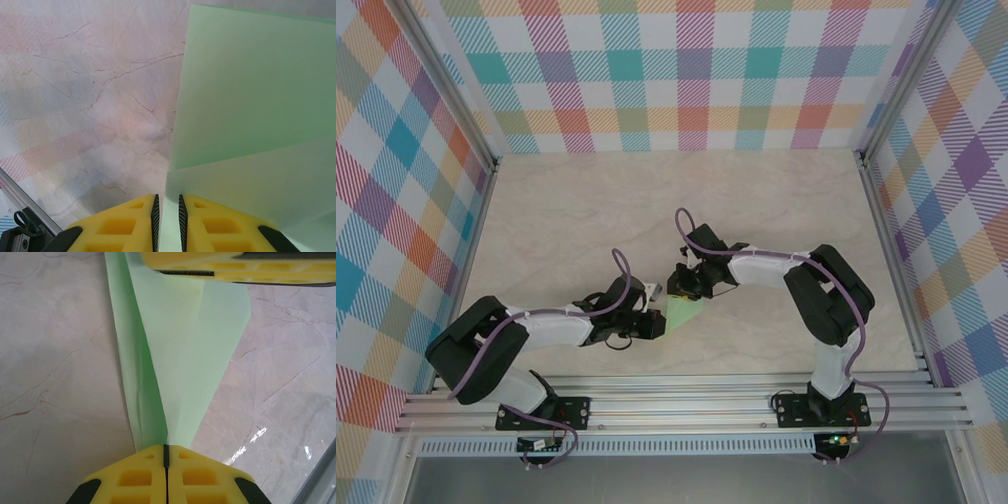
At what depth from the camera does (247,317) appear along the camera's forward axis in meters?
0.134

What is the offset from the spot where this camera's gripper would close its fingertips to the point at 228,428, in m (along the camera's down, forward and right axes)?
(-0.005, 0.033, 0.038)

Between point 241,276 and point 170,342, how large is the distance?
43 millimetres

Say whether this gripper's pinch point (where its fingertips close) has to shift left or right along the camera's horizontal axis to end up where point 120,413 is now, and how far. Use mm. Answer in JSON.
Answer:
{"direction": "left", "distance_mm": 20}

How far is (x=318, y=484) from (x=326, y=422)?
6.0 cm

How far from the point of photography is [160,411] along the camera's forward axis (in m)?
0.098

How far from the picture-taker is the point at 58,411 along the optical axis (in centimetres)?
7.5

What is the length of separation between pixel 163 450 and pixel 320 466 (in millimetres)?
198

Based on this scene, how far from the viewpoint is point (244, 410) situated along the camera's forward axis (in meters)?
0.133

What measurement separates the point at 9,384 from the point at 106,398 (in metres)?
0.033

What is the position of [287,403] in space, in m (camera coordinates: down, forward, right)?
(0.020, 0.163, 0.097)

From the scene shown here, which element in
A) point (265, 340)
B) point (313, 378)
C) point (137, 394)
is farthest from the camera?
point (313, 378)

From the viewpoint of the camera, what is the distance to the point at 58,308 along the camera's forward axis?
0.075 metres

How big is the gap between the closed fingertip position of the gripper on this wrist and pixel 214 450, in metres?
0.038

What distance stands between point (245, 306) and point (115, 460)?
0.387 feet

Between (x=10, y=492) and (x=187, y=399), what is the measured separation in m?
0.079

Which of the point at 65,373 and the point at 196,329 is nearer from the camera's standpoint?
the point at 65,373

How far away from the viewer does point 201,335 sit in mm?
112

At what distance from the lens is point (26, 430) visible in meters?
0.070

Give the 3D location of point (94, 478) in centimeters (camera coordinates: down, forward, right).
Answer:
(3.1, 6.3, -2.2)

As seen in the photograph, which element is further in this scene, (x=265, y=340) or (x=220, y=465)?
(x=265, y=340)

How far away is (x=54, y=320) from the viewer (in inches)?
2.91

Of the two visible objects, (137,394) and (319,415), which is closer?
(137,394)

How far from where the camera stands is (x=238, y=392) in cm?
13.0

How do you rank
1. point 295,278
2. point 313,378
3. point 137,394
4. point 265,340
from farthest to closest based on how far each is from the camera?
point 313,378, point 265,340, point 137,394, point 295,278

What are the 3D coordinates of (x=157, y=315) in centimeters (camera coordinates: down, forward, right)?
(-2.9, 9.6, -0.3)

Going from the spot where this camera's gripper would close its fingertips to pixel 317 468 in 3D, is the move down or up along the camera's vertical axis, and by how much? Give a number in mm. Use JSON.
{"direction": "down", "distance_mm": 51}
